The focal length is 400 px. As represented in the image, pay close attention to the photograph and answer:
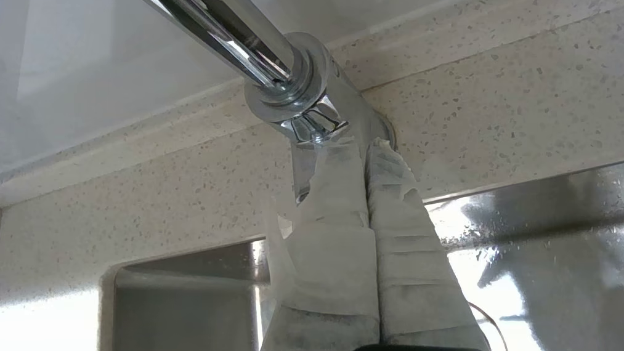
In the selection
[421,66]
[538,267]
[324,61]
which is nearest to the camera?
[324,61]

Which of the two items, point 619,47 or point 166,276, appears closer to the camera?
point 619,47

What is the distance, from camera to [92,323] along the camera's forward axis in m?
0.365

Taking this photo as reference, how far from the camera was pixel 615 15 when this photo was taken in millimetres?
239

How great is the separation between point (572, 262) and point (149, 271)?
41.6cm

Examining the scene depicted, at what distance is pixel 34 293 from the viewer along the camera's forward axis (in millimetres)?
416

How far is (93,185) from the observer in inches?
16.56

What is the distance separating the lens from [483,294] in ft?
1.373

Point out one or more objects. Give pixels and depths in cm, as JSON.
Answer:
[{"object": "faucet", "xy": [296, 99], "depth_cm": 19.6}]

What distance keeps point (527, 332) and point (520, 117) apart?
10.05 inches

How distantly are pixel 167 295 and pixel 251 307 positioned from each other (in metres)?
0.128

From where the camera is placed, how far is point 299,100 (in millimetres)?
196

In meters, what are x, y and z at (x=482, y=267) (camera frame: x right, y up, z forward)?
(0.185, -0.099, 0.424)

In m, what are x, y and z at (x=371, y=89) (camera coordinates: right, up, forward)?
(0.046, 0.066, 0.307)

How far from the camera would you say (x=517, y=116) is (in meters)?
0.249

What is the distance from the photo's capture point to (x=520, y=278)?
0.406m

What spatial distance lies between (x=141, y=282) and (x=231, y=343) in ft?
0.442

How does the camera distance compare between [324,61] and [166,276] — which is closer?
[324,61]
